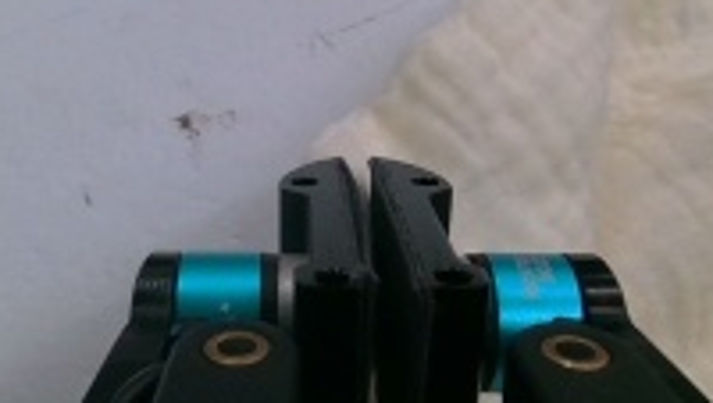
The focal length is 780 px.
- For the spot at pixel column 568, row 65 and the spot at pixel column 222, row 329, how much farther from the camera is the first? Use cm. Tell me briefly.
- My estimate is 11.2 cm.
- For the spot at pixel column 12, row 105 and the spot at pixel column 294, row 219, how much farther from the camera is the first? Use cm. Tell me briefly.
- My estimate is 4.7 cm.
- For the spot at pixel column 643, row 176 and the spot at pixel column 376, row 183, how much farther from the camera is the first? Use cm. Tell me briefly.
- My estimate is 6.5 cm.
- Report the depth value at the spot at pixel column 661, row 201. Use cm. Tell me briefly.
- About 17.4 cm from the camera.
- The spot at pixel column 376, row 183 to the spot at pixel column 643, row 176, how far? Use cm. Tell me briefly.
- Around 8.9 cm, point to point.
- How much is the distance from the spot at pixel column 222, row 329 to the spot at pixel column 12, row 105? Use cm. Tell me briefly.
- Somewhere around 10.3 cm.
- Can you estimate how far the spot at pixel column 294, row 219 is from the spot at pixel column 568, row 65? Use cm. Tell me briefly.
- 10.5 cm
